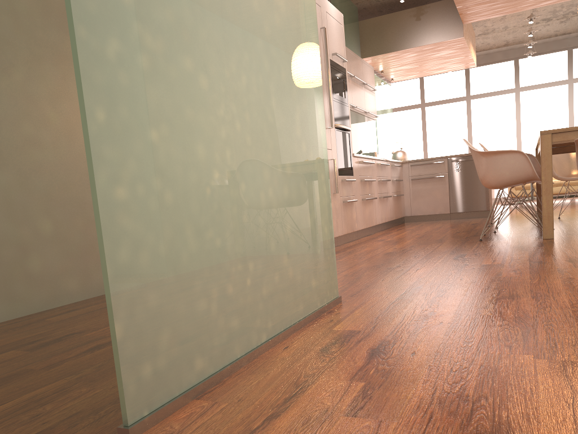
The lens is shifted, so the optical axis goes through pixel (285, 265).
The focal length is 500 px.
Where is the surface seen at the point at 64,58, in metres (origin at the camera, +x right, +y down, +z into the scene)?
(-1.25, -1.17, 2.82)

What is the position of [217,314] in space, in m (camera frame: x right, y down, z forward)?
(-0.18, 0.13, 1.34)

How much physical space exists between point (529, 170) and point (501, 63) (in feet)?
28.1

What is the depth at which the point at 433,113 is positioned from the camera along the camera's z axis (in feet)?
38.7

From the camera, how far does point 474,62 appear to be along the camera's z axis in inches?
352

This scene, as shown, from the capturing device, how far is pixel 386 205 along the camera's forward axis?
6.39 meters

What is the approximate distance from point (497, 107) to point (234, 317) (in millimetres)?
11548

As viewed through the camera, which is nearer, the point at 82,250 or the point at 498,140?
the point at 82,250

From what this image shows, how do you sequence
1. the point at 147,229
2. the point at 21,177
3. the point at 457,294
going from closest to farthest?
the point at 147,229, the point at 457,294, the point at 21,177

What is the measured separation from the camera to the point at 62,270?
2777 millimetres

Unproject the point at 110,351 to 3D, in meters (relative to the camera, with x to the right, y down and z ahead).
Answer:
(-0.61, 0.30, 1.73)

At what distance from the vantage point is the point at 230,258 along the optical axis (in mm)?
1401

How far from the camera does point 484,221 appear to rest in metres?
6.24

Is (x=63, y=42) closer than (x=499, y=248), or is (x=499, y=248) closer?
(x=63, y=42)

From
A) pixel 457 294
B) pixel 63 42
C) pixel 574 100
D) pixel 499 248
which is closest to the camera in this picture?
pixel 457 294

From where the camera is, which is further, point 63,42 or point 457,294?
point 63,42

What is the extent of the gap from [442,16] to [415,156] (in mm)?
4914

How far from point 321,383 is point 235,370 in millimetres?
274

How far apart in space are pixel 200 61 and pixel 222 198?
357 mm

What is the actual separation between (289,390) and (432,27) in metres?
7.67

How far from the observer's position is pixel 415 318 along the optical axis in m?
1.80

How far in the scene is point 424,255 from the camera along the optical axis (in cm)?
349

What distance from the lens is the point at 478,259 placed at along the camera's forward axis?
121 inches
